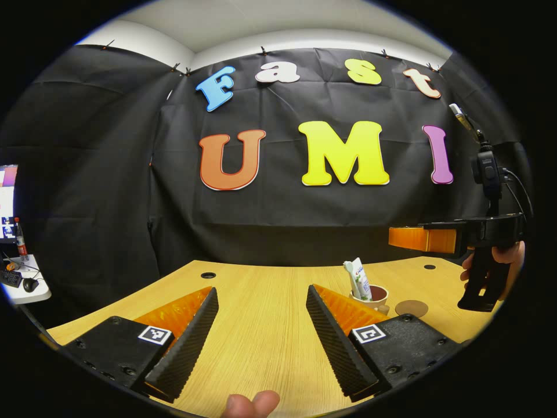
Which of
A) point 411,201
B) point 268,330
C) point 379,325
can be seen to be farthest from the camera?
point 411,201

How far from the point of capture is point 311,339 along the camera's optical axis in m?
0.263

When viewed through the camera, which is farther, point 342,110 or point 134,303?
point 342,110

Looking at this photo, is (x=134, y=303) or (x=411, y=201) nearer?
(x=134, y=303)

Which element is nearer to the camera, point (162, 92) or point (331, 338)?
point (331, 338)

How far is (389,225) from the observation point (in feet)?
2.141

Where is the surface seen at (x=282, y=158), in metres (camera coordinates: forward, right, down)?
(0.693, 0.016, -0.223)

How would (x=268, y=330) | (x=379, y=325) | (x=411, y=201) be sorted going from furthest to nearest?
1. (x=411, y=201)
2. (x=268, y=330)
3. (x=379, y=325)

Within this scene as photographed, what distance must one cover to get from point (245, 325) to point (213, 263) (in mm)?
416

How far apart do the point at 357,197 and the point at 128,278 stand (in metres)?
0.999

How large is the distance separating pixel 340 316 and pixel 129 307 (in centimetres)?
47.9

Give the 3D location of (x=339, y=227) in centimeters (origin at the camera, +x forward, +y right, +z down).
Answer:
(66.7, 22.8, 7.9)

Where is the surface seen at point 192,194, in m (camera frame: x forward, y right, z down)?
(0.709, -0.353, -0.069)

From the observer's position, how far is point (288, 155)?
691mm

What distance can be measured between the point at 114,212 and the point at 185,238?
34.0cm

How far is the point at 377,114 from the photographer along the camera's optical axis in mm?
663

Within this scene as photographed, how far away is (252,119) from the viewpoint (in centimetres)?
72.4

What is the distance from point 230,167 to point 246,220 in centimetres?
25.9

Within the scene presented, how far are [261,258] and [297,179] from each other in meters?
0.373

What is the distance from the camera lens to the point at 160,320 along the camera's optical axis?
0.239 feet

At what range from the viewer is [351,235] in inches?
26.25

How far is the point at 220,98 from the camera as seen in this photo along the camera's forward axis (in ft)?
2.414

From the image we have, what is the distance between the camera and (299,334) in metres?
0.284
